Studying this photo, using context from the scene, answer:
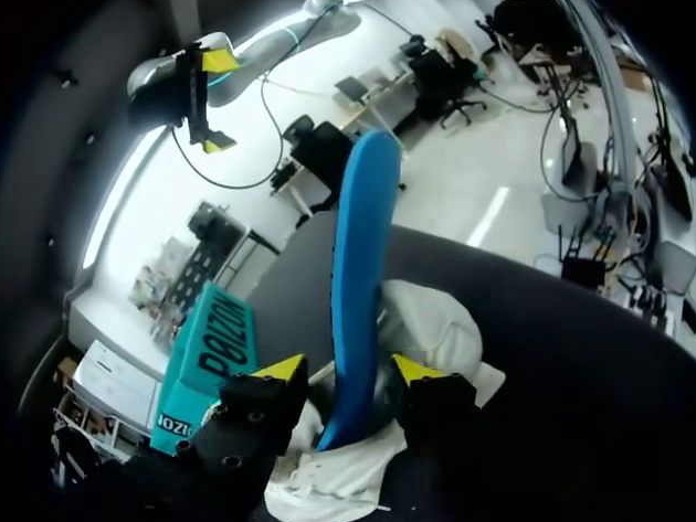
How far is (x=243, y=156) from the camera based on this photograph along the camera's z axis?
97.44 inches

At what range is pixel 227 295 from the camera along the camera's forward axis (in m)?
0.607

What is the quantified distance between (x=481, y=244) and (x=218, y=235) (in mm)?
2422

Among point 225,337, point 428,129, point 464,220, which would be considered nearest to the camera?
point 225,337

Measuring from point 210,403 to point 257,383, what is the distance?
30.2 cm

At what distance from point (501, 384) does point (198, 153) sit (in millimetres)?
3231

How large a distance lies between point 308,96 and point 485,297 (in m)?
3.351

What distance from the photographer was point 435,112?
263.2 cm

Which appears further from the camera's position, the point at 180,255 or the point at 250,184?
the point at 250,184

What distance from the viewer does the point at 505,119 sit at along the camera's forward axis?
1.559 metres

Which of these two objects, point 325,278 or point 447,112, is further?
point 447,112

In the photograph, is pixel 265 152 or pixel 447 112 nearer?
pixel 447 112

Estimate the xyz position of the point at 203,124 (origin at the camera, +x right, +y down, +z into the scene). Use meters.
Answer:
(-0.179, -0.172, 0.213)

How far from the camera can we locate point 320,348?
1.084 ft

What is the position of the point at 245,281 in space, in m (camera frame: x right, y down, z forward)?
(-1.389, 0.277, 2.953)

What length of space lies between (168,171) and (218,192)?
80.1 centimetres

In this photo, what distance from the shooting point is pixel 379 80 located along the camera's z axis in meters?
2.366

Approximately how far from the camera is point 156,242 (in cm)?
228.5

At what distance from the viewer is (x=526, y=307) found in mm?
162

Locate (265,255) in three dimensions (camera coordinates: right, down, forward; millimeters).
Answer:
(-1093, -78, 2972)

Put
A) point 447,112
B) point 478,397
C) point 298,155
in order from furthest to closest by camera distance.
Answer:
1. point 447,112
2. point 298,155
3. point 478,397

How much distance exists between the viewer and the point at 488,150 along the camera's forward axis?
1.509 m

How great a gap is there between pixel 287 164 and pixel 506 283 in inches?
99.03
